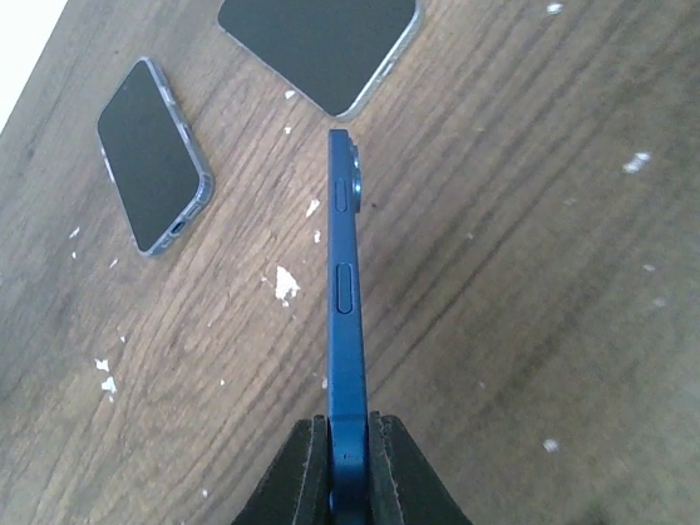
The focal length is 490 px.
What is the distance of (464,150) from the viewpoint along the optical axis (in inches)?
8.56

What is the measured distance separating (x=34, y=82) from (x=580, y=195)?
1.795 ft

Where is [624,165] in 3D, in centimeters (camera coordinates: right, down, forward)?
(10.1, -3.6, 18.1)

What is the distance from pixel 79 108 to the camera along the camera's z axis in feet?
1.427

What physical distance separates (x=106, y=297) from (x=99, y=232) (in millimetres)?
55

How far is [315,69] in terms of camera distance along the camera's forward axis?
0.878ft

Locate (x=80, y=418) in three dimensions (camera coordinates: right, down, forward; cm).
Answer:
(-19.1, 11.1, 34.3)

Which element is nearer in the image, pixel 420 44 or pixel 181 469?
pixel 420 44

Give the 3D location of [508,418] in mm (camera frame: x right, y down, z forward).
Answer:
(60, 59, 186)

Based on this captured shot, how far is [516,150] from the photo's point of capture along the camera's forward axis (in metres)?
0.204

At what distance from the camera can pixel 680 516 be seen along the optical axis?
0.152 m

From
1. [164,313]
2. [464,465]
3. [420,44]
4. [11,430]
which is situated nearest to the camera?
[464,465]

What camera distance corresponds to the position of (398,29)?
0.242m

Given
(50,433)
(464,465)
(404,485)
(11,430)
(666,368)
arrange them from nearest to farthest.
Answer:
1. (404,485)
2. (666,368)
3. (464,465)
4. (50,433)
5. (11,430)

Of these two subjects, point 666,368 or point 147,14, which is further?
point 147,14

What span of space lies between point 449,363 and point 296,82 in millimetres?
173

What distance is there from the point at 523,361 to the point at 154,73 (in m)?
0.317

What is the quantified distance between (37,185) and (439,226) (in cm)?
41.1

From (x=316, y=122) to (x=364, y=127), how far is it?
0.033 meters

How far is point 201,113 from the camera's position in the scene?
33.1 cm

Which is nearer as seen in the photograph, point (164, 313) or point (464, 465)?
point (464, 465)

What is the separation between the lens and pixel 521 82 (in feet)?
0.685

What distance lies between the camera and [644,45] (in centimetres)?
18.4
